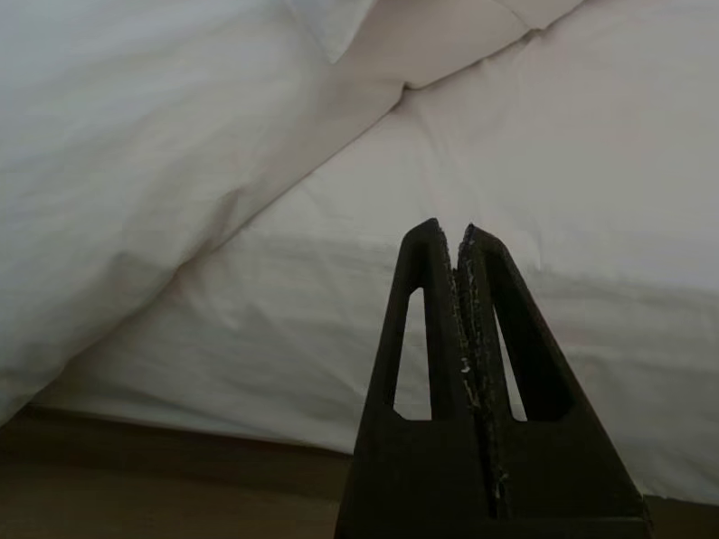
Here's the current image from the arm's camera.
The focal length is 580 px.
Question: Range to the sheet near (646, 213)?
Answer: Roughly 37.7 cm.

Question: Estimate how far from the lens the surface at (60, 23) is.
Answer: Looks like 40.1 cm.

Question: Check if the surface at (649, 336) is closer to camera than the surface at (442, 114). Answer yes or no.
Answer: yes

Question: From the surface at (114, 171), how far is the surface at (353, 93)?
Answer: Close to 16.6 cm.

